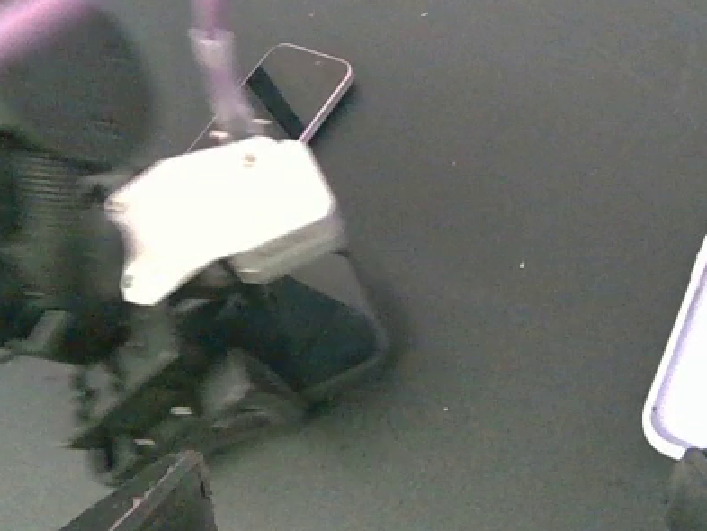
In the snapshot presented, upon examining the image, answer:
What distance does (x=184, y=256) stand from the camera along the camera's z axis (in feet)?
0.864

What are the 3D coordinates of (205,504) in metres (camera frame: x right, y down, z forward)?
(-0.020, 0.032, 0.098)

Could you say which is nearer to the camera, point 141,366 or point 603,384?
point 141,366

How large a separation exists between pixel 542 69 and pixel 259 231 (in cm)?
23.5

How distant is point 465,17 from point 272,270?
10.33 inches

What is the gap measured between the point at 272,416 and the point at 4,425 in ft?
0.600

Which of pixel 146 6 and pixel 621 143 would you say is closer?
pixel 621 143

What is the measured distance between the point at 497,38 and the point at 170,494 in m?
0.407

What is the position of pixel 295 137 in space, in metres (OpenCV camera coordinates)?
(-0.035, -0.079, 0.436)

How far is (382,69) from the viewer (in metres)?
0.454

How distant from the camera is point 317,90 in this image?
0.450 metres

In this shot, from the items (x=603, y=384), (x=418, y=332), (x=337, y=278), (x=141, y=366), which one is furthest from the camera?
(x=337, y=278)

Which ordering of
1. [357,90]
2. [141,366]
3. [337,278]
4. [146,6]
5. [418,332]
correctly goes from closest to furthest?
[141,366] < [418,332] < [337,278] < [357,90] < [146,6]

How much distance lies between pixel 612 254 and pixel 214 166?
0.646 feet

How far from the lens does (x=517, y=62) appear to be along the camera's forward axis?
0.422 metres

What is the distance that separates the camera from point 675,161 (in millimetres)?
355

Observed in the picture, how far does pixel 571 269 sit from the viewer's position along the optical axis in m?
0.344

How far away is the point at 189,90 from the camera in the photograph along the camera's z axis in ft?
1.641

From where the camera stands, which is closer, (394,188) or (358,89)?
(394,188)

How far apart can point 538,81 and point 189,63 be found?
0.254m

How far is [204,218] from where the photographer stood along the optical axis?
0.871 ft

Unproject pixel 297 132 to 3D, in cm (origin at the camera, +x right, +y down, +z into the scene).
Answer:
(-3.4, -8.2, 43.8)

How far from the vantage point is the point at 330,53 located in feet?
1.564
